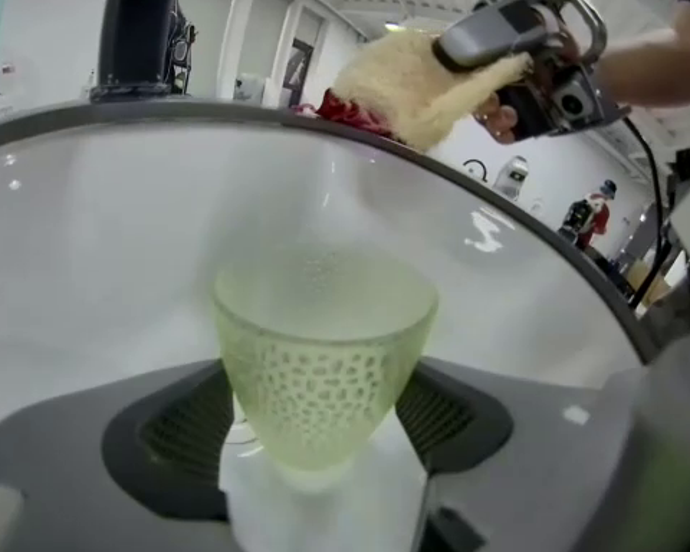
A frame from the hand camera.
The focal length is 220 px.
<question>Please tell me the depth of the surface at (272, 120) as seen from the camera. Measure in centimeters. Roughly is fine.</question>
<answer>It's 14 cm away.</answer>
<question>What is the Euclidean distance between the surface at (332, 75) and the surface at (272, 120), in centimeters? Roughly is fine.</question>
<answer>About 498 cm, straight-line.</answer>
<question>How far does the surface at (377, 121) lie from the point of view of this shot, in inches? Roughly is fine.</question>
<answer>Looks like 10 in.</answer>
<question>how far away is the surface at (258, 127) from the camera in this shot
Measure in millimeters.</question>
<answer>Maybe 130 mm.</answer>
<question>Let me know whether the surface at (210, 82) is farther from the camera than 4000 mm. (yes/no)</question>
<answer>no</answer>
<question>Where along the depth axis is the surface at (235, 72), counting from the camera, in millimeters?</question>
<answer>Around 2090 mm.</answer>
